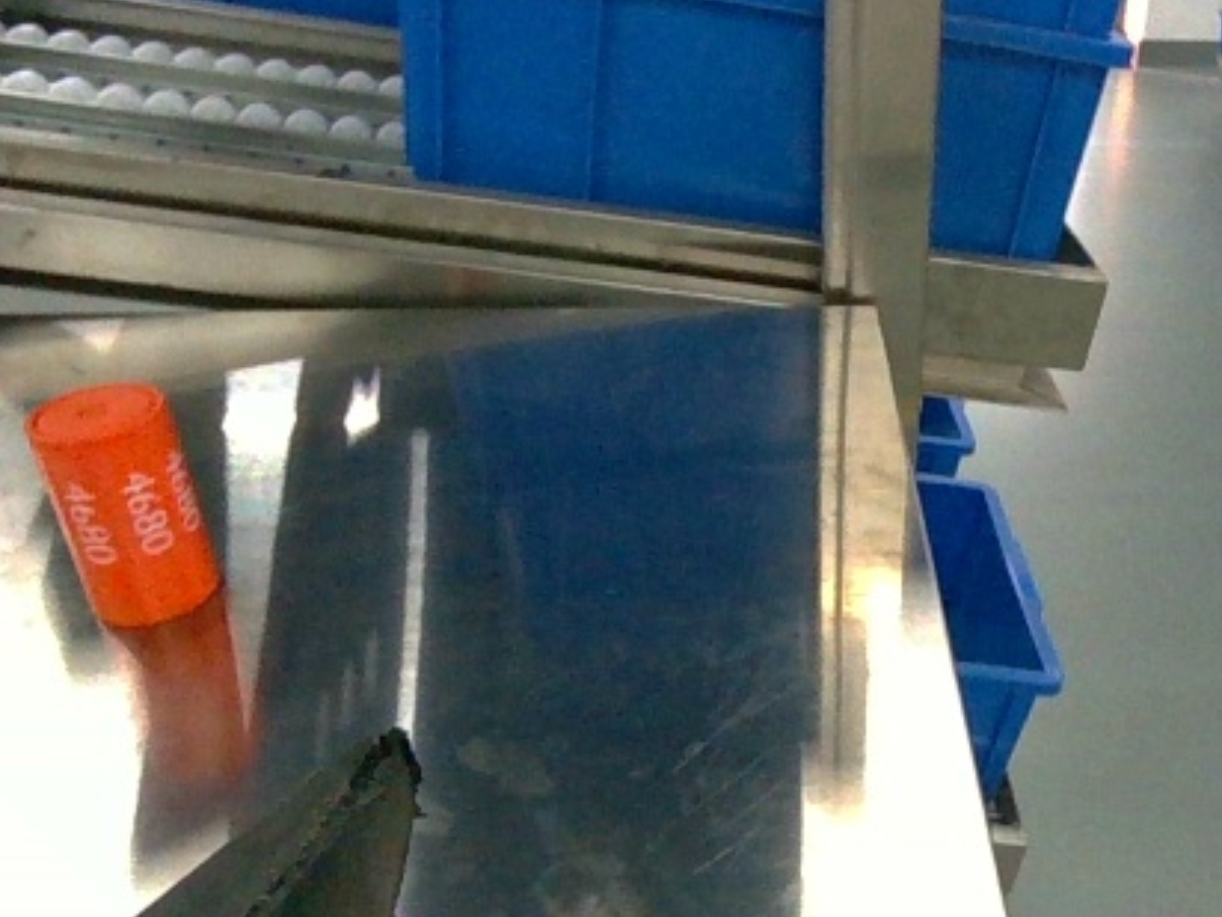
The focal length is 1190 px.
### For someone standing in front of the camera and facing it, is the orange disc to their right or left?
Right

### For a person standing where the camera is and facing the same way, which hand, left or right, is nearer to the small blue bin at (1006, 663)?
Right

